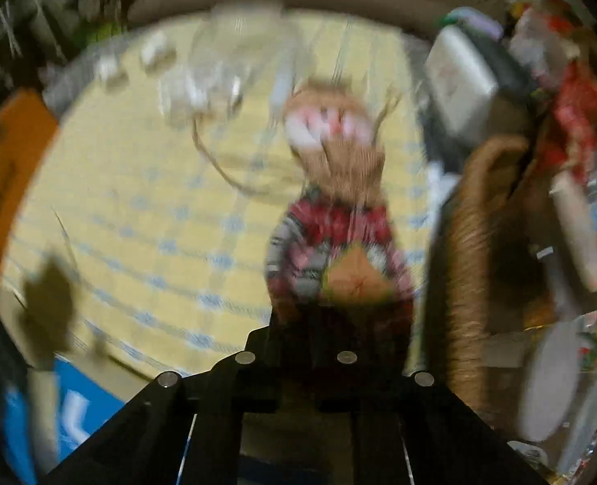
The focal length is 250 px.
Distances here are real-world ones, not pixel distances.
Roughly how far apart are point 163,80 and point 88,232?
22.7 cm

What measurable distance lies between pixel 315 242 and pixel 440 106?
8.97 inches

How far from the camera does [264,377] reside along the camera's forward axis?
0.07 meters

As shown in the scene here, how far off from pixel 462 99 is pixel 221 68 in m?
0.28

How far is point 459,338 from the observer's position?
94 mm

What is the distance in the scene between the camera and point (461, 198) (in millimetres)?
124

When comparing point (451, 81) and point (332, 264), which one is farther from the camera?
point (451, 81)

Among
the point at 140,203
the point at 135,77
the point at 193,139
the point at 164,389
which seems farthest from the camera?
the point at 135,77

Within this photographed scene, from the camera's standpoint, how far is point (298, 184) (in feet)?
0.65

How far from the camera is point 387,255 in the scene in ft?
0.49

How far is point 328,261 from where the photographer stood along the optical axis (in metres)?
0.15

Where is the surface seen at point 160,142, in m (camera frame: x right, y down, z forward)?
(-0.139, -0.102, 0.214)

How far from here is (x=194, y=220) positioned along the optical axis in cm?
18.6

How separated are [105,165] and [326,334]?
0.28 m

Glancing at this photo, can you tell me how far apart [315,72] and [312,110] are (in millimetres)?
134

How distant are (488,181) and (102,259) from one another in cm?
31.2

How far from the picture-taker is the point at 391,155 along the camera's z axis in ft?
0.69

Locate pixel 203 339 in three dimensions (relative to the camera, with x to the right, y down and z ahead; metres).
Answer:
(-0.065, 0.066, 0.155)

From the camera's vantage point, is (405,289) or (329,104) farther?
(329,104)

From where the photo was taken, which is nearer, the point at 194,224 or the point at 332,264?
the point at 332,264

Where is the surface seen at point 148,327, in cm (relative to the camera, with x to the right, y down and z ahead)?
(-11.0, 6.3, 15.5)

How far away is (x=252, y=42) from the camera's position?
285 millimetres

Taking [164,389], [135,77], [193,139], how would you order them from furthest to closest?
[135,77], [193,139], [164,389]
